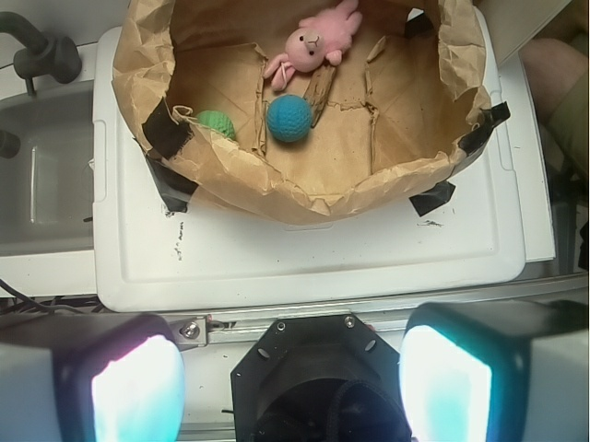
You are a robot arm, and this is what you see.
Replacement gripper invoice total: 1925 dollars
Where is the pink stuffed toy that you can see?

Inside the brown paper bag

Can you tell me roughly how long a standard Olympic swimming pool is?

A standard Olympic swimming pool is 50 metres long.

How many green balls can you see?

I can see one green ball.

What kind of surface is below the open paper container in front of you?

It is on a white plastic lid or board beside a grey sink.

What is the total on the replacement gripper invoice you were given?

1925 dollars

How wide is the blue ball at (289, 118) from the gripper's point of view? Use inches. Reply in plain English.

The breadth of the blue ball at (289, 118) is about 1.5 in.

